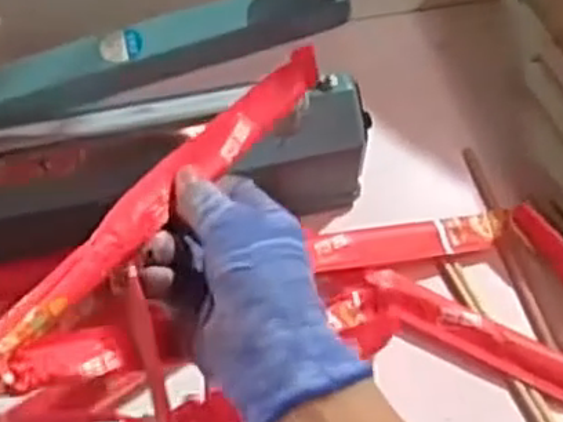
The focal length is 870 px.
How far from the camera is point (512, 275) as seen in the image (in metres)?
0.59

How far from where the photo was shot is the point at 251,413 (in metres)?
0.36

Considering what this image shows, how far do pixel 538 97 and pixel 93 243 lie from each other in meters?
0.43

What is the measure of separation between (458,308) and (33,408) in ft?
0.87

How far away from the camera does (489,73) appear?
2.314 feet

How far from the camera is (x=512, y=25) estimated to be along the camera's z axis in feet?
2.42

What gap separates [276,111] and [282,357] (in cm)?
15.3

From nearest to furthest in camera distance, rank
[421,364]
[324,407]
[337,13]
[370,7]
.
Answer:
[324,407], [337,13], [421,364], [370,7]

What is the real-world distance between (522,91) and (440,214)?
0.498ft

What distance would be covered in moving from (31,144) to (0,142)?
1.9 centimetres

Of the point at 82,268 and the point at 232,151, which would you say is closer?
the point at 82,268

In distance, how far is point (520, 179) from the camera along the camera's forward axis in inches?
25.18

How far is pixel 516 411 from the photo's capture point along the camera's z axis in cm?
52.9

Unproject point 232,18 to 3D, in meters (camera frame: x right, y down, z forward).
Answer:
(-0.027, -0.105, 0.470)

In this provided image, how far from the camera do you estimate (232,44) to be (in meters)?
0.49

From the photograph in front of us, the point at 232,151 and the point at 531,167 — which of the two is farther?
the point at 531,167

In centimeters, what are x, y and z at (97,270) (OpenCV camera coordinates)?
(-8.1, 2.6, 37.9)

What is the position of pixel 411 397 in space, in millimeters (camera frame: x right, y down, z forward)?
(78, 113, 532)

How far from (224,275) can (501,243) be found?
0.944 feet

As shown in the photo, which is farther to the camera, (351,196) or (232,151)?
(351,196)

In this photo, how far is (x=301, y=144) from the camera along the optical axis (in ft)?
1.80

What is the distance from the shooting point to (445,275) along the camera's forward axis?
580 millimetres

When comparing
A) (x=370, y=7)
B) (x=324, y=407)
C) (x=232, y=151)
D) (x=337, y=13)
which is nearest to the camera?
(x=324, y=407)
